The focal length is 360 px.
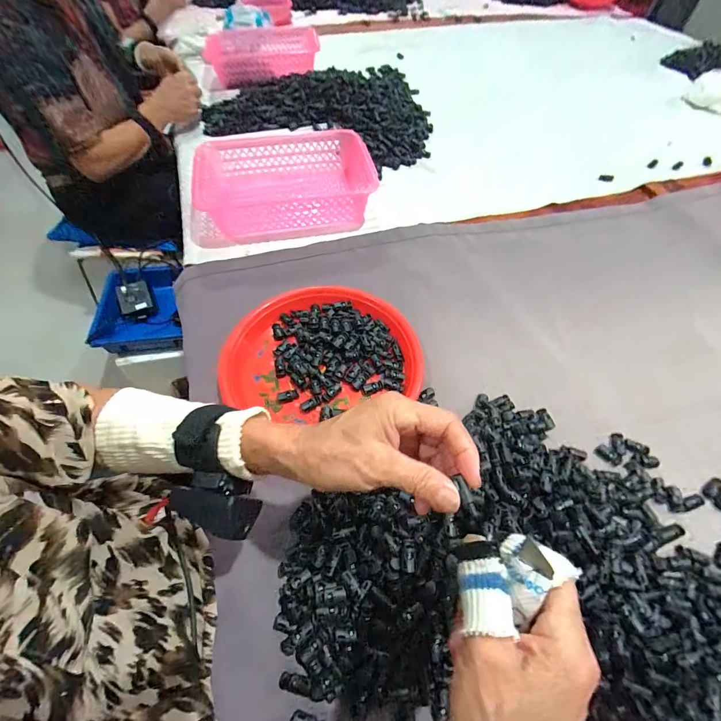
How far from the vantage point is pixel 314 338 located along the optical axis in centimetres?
49.5

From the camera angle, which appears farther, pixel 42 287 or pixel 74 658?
pixel 42 287

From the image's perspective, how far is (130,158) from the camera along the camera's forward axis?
0.78 m

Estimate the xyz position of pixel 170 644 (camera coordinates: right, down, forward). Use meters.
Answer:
(-0.156, 0.233, 0.291)

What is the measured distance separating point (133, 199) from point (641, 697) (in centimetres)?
114.4

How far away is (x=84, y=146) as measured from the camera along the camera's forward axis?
28.98 inches

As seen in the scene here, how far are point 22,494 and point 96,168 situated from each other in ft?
2.68

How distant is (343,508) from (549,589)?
22.3cm

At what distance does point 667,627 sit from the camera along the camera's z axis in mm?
313

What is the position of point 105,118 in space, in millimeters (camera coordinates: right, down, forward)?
(-539, -511, 750)

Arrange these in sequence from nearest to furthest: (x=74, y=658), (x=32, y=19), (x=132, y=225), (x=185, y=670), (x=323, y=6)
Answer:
(x=74, y=658), (x=185, y=670), (x=32, y=19), (x=132, y=225), (x=323, y=6)

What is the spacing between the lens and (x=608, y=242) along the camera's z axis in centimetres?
66.0

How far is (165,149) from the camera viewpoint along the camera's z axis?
2.760ft

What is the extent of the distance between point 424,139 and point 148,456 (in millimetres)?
876

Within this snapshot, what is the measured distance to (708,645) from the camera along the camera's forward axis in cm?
31.8

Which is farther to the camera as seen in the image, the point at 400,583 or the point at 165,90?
the point at 165,90

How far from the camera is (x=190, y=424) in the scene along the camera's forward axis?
0.838 feet

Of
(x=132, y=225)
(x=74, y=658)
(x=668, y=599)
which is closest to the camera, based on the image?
(x=74, y=658)

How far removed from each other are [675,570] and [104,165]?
3.780 ft

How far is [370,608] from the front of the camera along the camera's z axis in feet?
1.05

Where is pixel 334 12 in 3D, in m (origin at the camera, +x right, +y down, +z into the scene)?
(-0.103, -1.370, 1.400)

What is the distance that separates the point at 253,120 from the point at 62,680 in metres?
1.04
